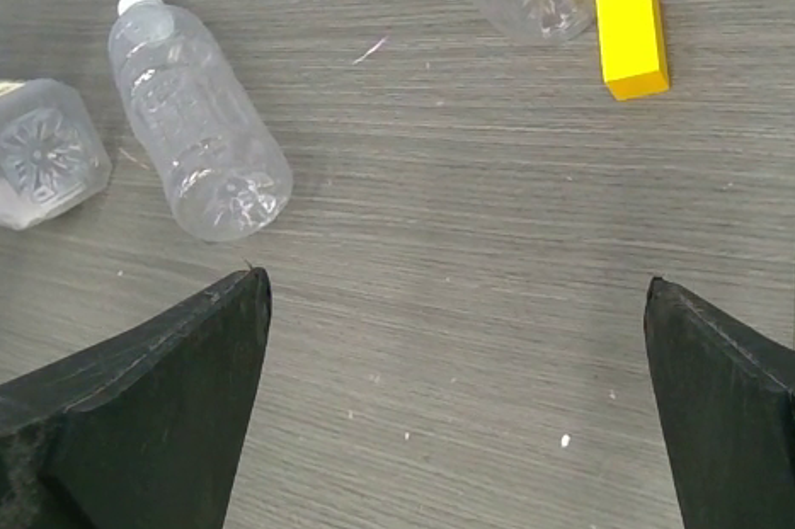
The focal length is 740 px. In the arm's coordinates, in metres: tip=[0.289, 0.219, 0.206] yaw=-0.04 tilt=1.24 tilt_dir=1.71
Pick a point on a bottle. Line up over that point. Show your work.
Bottle: pixel (200, 130)
Spot straight below the gripper: (667, 378)
Gap right in the picture ≈ -0.210 m
Gap up in the picture ≈ 0.127 m
Picture right, in the arm's axes = (cos(yaw), sin(yaw)) = (cos(-0.04), sin(-0.04)) = (0.999, -0.040)
Picture up, in the arm's axes = (-sin(yaw), cos(yaw)) = (0.040, 0.999)
Move = gap right × picture right + gap up × picture up = -0.210 × (0.999, -0.040) + 0.127 × (0.040, 0.999) = (-0.205, 0.135) m
New position = tip + move = (0.289, 0.219) + (-0.205, 0.135) = (0.084, 0.354) m
Distance to move = √((-0.205)² + 0.135²) = 0.245 m
Lined up before the move (within 0.02 m)? 0.245 ≥ 0.02, so no
